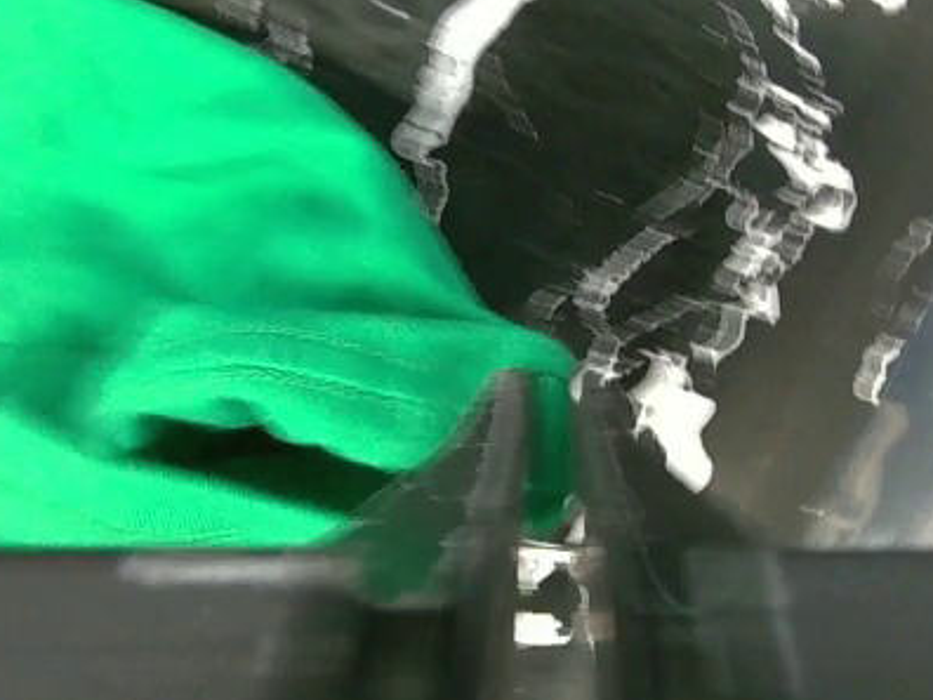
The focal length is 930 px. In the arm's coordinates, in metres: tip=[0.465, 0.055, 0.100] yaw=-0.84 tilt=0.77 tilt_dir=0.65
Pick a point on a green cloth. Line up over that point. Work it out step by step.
Green cloth: at (88, 227)
Spot straight below the gripper: (529, 313)
Error right in the image ≈ -0.106 m
Error up in the image ≈ 0.024 m
Image right, in the arm's axes = (cos(yaw), sin(yaw)) = (cos(-0.84), sin(-0.84)) = (0.667, -0.745)
Image up, in the arm's axes = (-sin(yaw), cos(yaw)) = (0.745, 0.667)
Move = error right · image right + error up · image up = -0.106 · (0.667, -0.745) + 0.024 · (0.745, 0.667) = (-0.053, 0.095) m
Goal = tip + move = (0.465, 0.055) + (-0.053, 0.095) = (0.412, 0.150) m
Length of the move = √((-0.053)² + 0.095²) = 0.109 m
Lined up to begin with (within 0.02 m)? 0.109 ≥ 0.02, so no
